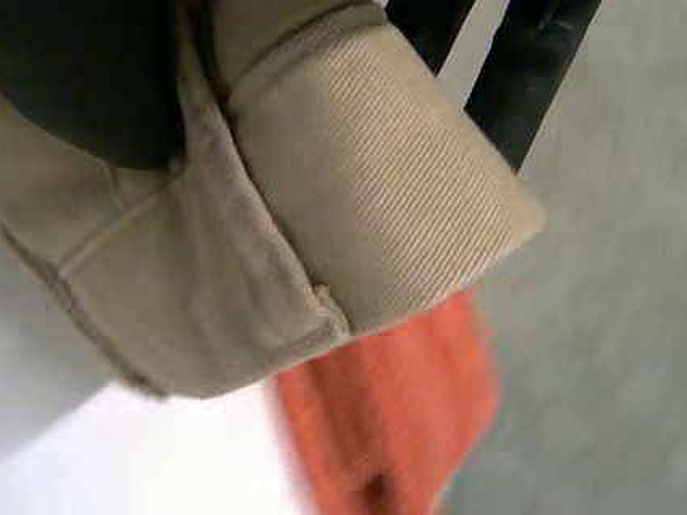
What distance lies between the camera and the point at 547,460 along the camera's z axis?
0.732 metres

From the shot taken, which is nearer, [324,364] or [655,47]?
[324,364]

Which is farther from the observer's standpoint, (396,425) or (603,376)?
(603,376)

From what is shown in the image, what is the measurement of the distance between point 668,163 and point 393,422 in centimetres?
43.0

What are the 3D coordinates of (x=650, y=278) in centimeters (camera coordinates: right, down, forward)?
(28.5, 1.8, 63.3)

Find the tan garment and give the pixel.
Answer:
[375, 142]

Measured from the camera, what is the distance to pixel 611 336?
663 mm

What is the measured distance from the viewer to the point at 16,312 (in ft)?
0.643

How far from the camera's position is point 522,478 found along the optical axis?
2.460 ft

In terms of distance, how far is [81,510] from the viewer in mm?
203

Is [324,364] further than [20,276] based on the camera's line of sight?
Yes

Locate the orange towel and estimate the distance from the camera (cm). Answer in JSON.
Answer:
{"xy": [383, 449], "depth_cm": 29.2}

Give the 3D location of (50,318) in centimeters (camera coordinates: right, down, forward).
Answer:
(-9.8, 2.1, 20.7)

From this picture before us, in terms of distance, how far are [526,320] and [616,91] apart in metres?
0.243

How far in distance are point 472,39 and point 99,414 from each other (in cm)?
51.4

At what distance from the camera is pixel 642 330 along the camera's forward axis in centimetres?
65.2

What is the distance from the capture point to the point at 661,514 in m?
0.710

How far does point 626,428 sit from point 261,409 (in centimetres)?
51.3

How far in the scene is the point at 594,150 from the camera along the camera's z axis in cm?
60.9
